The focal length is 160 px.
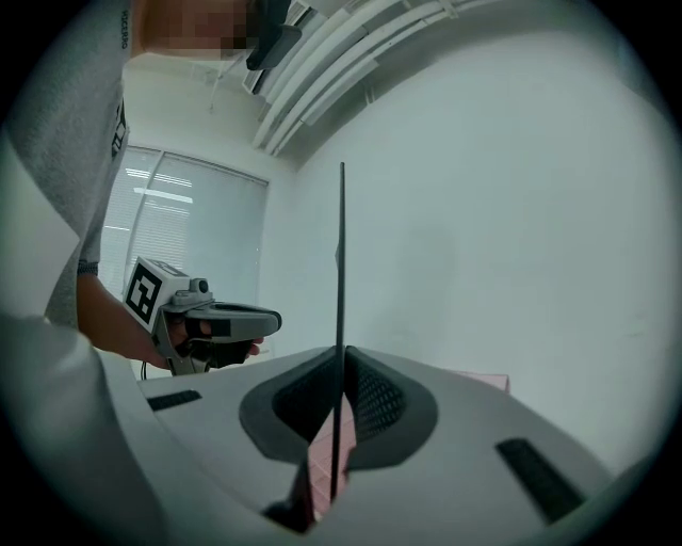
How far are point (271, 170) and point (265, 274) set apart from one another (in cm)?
105.4

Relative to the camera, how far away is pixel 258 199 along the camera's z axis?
132.3cm

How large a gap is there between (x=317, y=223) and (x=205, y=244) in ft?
2.963

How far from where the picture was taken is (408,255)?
637 mm

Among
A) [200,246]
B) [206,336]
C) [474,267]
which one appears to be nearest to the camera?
[206,336]

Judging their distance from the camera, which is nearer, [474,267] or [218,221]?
[474,267]

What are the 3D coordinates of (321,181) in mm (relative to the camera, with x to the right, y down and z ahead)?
(-161, -682, 1175)

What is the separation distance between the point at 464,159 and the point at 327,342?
43.30 inches

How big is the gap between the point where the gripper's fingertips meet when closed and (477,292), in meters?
0.570

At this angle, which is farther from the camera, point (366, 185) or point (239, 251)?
point (239, 251)

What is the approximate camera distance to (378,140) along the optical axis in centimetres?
79.9

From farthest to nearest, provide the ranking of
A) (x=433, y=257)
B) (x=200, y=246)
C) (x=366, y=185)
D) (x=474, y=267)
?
(x=200, y=246) → (x=366, y=185) → (x=433, y=257) → (x=474, y=267)

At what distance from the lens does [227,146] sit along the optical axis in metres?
1.121

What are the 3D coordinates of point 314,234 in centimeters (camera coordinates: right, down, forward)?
(-19.2, -24.5, 112.8)

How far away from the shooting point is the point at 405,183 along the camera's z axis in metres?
0.667

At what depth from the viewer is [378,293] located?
713 mm

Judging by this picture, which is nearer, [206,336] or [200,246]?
[206,336]

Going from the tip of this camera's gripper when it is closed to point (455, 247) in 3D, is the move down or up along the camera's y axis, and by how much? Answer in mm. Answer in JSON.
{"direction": "up", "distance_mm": 126}

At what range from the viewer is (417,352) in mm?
549

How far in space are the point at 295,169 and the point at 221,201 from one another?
866 millimetres

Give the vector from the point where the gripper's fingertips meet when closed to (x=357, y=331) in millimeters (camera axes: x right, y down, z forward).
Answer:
(83, 250, 638)

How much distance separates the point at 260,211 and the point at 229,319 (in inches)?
57.75

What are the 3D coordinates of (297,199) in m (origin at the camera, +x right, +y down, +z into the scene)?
(-0.410, -0.639, 1.410)

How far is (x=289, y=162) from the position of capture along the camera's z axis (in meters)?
1.535

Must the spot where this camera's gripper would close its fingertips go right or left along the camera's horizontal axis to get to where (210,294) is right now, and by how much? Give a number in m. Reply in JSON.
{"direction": "left", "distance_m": 0.164}

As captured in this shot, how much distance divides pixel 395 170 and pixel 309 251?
0.756 meters

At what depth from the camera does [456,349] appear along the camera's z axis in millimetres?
459
